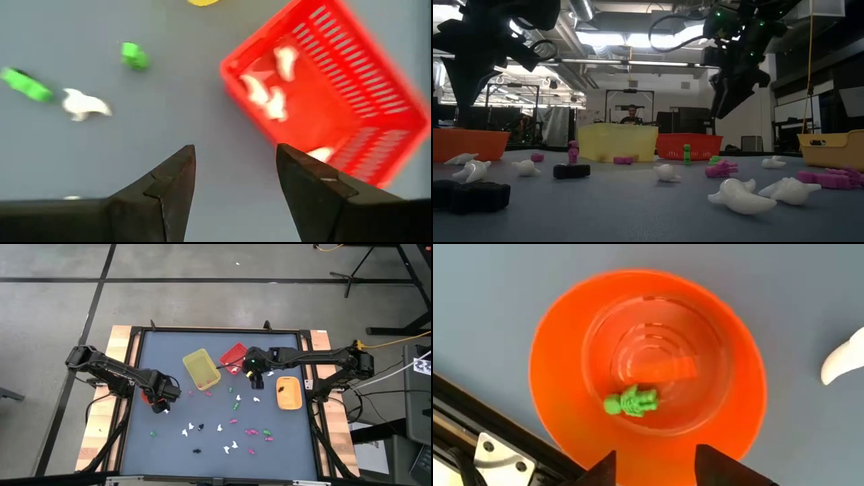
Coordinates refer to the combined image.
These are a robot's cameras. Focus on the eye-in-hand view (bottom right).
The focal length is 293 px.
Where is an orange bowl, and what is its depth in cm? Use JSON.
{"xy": [556, 424], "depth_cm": 17.2}
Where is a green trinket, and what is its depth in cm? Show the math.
Position in the image: (631, 403)
Edges: (605, 397), (658, 402)
Apparent size = √((658 - 605)² + (402 - 397)²) = 53 px
Actual size ≈ 3.4 cm
Depth = focal length × actual size / apparent size = 293 × 3.4 / 53 = 18.8 cm
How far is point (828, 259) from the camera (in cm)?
13.3
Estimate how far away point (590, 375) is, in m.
0.187
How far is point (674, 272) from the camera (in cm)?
15.3
